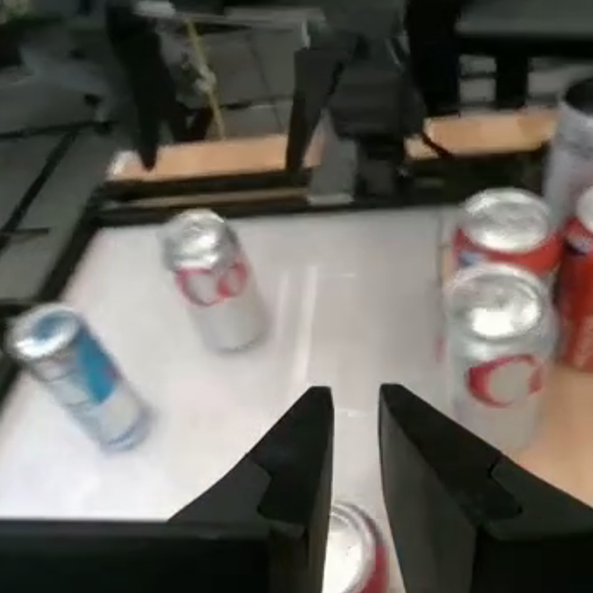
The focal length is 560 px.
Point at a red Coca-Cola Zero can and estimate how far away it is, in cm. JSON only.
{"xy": [355, 561], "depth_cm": 26.7}
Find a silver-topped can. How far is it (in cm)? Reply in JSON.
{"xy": [54, 345], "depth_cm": 38.6}
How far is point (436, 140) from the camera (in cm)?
66.9
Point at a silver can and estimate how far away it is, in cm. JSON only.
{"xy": [202, 252], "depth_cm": 44.4}
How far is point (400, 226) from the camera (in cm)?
59.7
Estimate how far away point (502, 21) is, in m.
0.733
